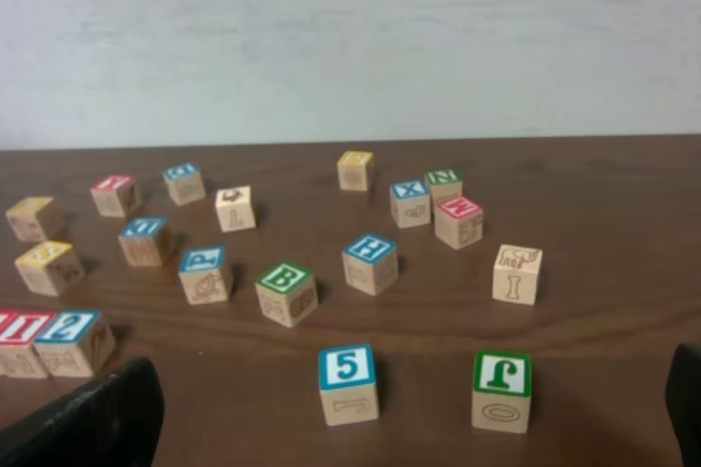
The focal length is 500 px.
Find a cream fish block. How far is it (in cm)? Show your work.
Location: (50, 267)
Opposite edges: (37, 245), (63, 291)
Apparent size = sqrt((63 - 37)^2 + (291 - 245)^2) = 53 px
Actual size ≈ 4.2 cm
Depth = focal length * actual size / apparent size = 500 * 4.2 / 53 = 39.6 cm
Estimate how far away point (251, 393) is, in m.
0.302
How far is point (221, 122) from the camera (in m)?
0.626
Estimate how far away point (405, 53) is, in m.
0.572
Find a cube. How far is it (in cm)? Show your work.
Location: (287, 285)
Opposite edges: (265, 315), (309, 271)
Apparent size = sqrt((309 - 265)^2 + (315 - 271)^2) = 62 px
Actual size ≈ 4.4 cm
Depth = focal length * actual size / apparent size = 500 * 4.4 / 62 = 35.5 cm
